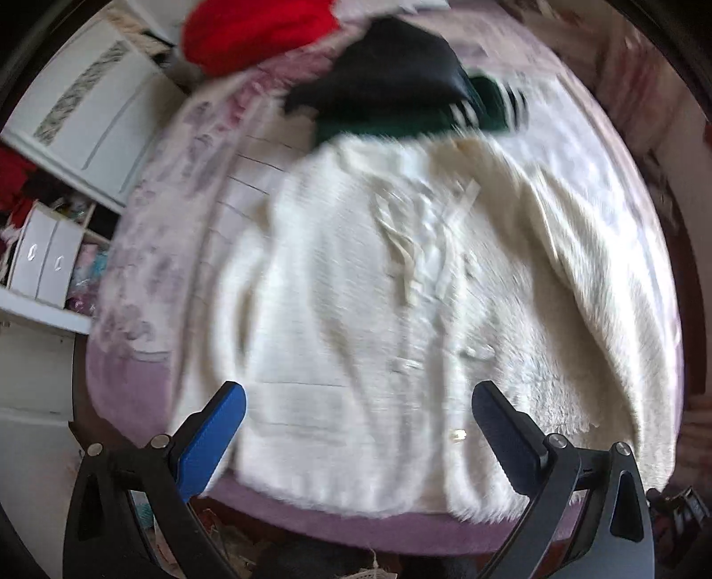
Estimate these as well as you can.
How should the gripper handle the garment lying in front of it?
Pinch the fabric gently and avoid snagging it

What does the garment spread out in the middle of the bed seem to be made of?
Soft, fuzzy knitted fabric

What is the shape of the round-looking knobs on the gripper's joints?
The knobs appear to be small and circular.

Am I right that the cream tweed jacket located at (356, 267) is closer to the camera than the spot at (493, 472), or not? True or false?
False.

